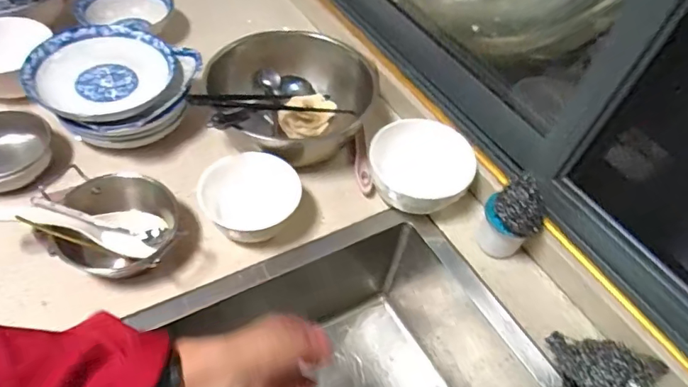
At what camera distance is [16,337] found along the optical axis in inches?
11.45

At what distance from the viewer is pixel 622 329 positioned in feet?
1.679

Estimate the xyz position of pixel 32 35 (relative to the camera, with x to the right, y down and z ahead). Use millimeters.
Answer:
(-470, -237, 700)

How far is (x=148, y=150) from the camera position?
0.625 metres

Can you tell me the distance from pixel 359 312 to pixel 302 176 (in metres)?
0.238

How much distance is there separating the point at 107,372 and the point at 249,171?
0.299 m

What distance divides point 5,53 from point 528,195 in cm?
76.5

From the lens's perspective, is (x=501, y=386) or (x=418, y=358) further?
(x=418, y=358)

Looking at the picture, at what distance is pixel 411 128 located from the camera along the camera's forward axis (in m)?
0.611

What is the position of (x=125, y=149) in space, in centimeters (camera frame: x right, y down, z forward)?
(-29.1, -5.7, 61.0)

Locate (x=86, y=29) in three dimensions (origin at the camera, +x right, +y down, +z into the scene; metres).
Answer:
(-0.362, -0.227, 0.654)

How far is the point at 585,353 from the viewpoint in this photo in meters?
0.464

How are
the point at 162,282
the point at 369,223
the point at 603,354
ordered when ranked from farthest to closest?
the point at 369,223, the point at 162,282, the point at 603,354

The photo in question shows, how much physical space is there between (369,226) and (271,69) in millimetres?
297

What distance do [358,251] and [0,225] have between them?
1.571ft

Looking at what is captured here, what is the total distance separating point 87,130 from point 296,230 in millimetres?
289

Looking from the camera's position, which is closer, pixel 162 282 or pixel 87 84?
pixel 162 282

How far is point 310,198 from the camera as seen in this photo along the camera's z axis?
0.590 meters

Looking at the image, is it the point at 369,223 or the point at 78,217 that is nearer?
the point at 78,217

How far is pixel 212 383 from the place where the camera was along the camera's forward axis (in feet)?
1.074

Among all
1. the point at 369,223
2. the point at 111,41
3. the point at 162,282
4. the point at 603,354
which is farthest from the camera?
the point at 111,41

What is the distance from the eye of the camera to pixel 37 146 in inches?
24.37

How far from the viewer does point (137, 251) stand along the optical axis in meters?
0.513
